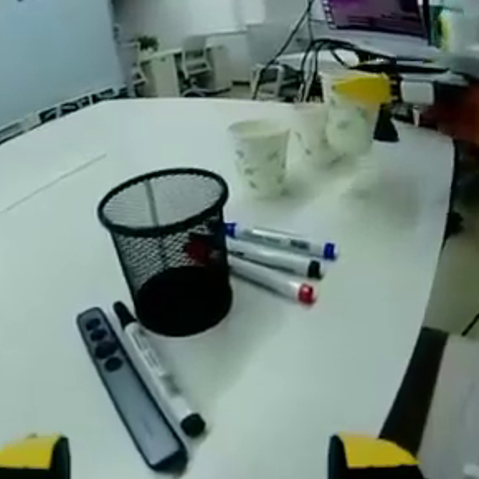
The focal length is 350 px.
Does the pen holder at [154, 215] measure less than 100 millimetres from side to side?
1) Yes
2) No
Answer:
1) Yes
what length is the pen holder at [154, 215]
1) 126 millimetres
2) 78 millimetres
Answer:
1) 126 millimetres
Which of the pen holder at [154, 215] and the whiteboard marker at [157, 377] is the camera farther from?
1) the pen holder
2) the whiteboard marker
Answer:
1) the pen holder
